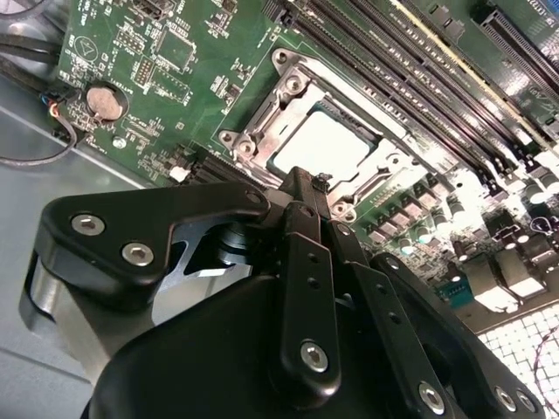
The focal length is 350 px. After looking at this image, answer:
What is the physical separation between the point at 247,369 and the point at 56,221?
0.158ft

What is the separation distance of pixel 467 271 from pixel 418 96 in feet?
0.443

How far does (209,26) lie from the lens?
0.538 ft

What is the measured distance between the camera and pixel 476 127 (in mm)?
177

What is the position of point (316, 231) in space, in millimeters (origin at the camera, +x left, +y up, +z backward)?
(-13, -8, -113)

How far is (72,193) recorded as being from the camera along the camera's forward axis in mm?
197

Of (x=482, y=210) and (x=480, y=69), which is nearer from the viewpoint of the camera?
(x=480, y=69)

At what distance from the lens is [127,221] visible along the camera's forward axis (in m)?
0.078

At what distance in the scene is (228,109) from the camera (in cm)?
19.1

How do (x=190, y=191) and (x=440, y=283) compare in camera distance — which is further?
(x=440, y=283)

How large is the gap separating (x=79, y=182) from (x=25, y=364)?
0.102 m

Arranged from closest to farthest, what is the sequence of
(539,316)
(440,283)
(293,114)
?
(293,114) → (539,316) → (440,283)

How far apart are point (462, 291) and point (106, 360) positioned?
0.255 m

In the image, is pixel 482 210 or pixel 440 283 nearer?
pixel 482 210

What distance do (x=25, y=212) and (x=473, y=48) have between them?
0.231m

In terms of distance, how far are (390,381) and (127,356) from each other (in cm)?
4.9

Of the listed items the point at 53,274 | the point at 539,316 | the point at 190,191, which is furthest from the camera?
the point at 539,316

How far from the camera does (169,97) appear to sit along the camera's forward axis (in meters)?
0.191

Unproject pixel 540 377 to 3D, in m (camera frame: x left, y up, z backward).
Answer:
(-0.147, -0.096, -0.192)

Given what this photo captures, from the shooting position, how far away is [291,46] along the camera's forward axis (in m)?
0.165

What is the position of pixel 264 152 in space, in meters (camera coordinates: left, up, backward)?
(0.008, 0.032, -0.197)

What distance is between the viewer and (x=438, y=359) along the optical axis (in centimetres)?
9.0

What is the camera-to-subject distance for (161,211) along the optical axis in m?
0.086
